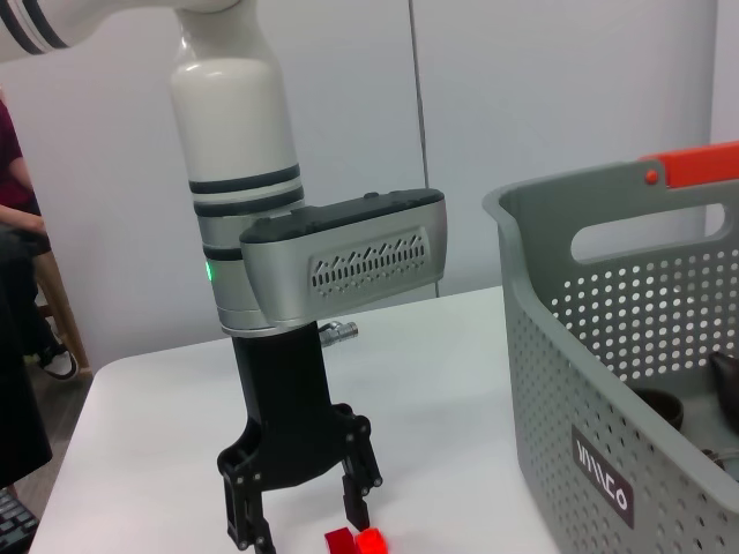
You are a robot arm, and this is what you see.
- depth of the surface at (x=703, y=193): 46.3 centimetres.
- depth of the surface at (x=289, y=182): 35.8 centimetres.
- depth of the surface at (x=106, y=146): 69.5 centimetres.
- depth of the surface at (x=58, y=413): 226.4 centimetres.
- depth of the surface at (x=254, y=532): 39.1 centimetres.
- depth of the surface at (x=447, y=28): 70.1 centimetres.
